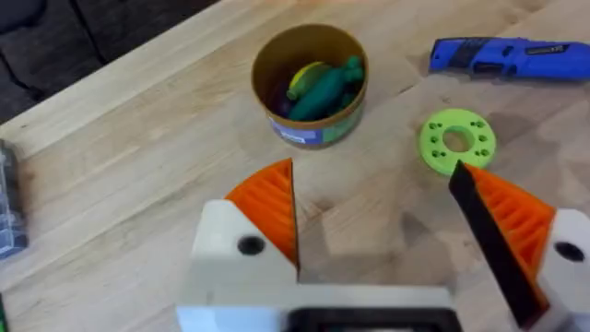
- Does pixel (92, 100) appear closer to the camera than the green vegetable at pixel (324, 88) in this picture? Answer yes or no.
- no
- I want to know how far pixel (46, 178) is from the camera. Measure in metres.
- 0.455 m
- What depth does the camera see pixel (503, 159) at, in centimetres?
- 39.2 cm
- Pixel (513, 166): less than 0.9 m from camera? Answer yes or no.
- yes
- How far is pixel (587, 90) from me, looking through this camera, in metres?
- 0.405 m
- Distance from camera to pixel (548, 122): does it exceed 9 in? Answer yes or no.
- yes
